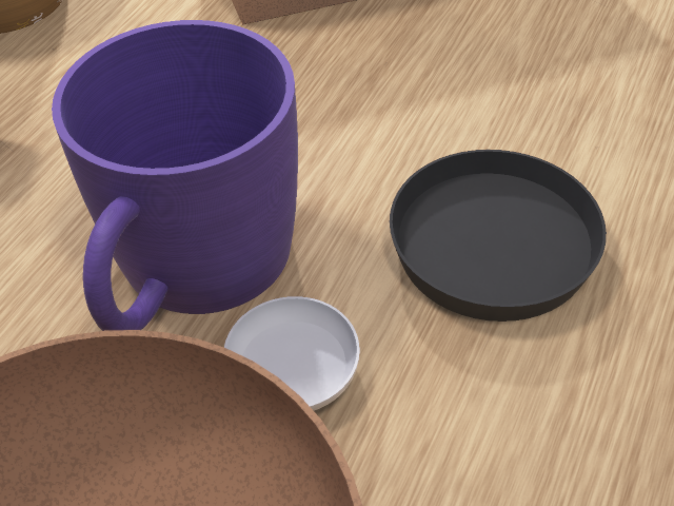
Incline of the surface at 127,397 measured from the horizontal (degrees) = 61 degrees
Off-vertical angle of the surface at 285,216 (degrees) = 6 degrees
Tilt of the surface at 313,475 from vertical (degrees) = 26 degrees
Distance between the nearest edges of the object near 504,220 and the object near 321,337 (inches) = 1.4 inches
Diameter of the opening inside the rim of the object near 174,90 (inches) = 3.5 inches
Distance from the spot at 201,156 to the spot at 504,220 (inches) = 5.8 inches
